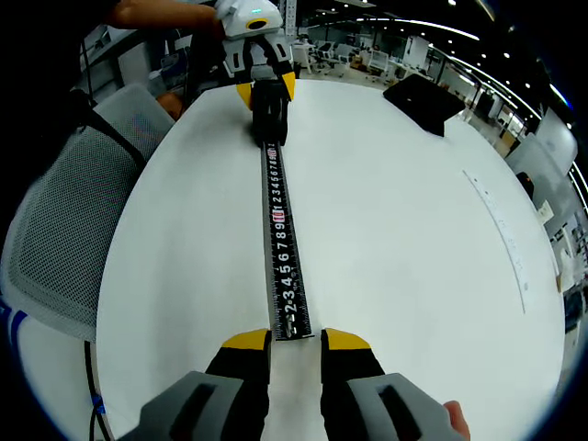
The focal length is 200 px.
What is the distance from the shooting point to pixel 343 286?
15.4cm

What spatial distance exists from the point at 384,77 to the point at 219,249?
15.182ft

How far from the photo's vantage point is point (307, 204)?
195 millimetres

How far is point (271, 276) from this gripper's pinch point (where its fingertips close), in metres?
0.042

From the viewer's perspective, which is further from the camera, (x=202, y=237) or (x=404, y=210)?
(x=404, y=210)

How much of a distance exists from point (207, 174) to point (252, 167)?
0.190 feet

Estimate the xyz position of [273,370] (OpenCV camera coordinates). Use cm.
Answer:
(-1.7, 10.0, 11.6)

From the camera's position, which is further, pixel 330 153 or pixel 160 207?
pixel 330 153

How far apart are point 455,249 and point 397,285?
10.7 cm

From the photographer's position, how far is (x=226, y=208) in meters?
0.189

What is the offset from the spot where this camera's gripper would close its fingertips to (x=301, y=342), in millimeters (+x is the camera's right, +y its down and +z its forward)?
(0, 19, 3)

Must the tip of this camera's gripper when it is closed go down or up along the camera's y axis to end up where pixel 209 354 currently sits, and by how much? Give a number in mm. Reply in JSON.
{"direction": "down", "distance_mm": 31}

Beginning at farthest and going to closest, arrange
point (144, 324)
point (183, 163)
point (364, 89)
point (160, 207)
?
point (364, 89) > point (183, 163) > point (160, 207) > point (144, 324)

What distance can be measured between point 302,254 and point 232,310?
0.075 metres

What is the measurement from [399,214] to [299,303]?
0.485ft

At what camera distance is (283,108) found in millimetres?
215

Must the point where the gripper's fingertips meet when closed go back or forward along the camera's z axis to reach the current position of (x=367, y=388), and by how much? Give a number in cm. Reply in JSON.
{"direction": "back", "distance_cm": 7.6}

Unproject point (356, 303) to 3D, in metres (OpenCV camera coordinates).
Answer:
(0.050, 0.057, 0.146)

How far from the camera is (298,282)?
143mm

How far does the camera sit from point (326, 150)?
0.247 meters

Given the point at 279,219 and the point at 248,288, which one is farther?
the point at 279,219

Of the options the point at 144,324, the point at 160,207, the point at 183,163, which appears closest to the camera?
the point at 144,324

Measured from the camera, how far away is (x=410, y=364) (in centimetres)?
11.7

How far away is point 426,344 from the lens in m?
0.126

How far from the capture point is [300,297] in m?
0.136

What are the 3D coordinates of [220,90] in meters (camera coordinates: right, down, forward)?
(-0.217, -0.414, 0.421)

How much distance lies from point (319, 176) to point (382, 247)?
0.349ft
